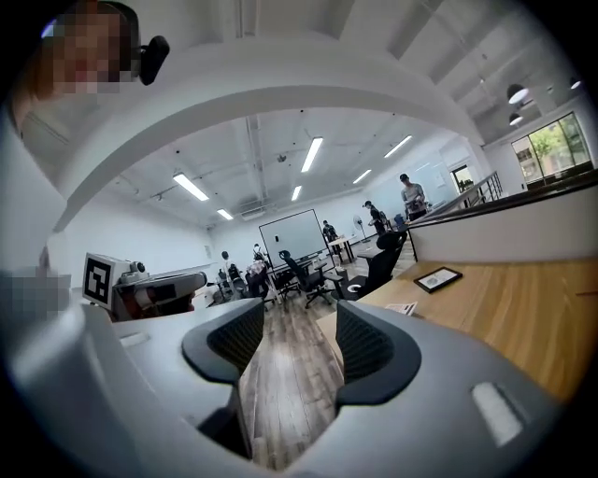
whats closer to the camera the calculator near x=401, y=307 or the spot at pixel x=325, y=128 The calculator near x=401, y=307.
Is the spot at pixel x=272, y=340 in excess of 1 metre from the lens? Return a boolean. True
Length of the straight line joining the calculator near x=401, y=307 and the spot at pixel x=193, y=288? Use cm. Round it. Around 67 centimetres.
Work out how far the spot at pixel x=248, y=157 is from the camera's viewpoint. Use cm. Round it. Around 322 centimetres.
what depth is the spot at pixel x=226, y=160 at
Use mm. Around 3000 millimetres.
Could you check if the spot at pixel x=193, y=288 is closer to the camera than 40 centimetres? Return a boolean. True
